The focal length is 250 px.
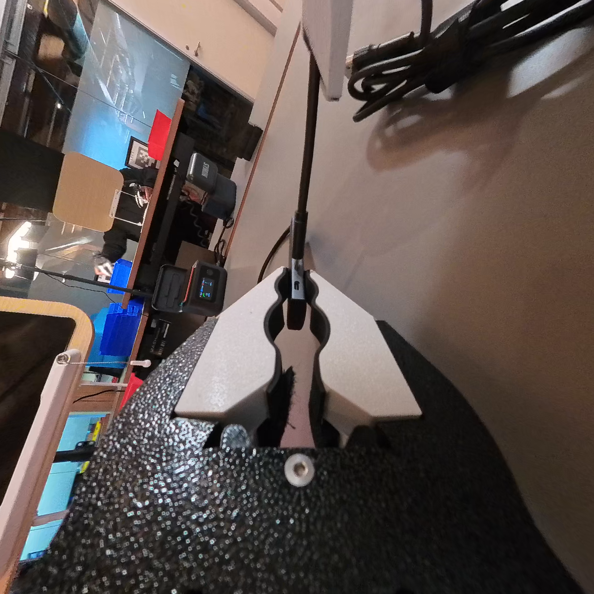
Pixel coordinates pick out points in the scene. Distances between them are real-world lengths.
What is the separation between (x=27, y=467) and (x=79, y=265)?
378.4 cm

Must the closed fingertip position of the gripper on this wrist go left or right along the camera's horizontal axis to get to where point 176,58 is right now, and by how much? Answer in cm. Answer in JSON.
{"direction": "left", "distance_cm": 146.3}

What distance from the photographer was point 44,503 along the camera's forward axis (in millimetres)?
3378

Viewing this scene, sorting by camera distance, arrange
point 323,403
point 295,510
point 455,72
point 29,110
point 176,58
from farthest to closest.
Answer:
point 176,58 > point 29,110 > point 455,72 > point 323,403 > point 295,510

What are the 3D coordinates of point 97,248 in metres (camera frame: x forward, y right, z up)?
(3.124, -2.503, 0.607)

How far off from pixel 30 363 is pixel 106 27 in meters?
4.206

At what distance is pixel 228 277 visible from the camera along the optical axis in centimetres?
39.6

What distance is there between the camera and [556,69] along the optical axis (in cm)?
9.8

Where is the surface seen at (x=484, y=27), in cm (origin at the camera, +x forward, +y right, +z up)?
(10.6, 8.0, 11.5)

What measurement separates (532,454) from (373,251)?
11.3 centimetres

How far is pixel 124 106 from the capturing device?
291.7 centimetres

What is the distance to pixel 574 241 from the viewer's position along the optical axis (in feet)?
0.271

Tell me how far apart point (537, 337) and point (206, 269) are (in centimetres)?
37.3

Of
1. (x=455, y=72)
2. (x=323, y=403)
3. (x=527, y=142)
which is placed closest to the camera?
(x=323, y=403)

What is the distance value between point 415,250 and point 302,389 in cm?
11.8

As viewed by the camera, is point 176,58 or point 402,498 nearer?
point 402,498

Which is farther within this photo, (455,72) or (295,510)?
(455,72)

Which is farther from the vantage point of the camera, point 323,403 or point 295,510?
point 323,403

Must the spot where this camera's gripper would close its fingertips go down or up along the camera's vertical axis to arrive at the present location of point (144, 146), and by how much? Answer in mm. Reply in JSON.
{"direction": "up", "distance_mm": 1259}

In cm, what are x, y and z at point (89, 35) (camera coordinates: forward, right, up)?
(265.6, -220.7, 278.4)

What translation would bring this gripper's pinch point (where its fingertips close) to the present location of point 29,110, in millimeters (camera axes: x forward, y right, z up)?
(2445, -2791, 1925)

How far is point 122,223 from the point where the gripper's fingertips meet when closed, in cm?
168.2

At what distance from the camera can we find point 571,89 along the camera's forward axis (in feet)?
0.305

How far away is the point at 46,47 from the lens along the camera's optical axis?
2.543m

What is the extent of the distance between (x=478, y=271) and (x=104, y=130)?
4.099 meters

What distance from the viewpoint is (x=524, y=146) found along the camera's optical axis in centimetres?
10.1

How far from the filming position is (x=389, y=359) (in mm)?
79
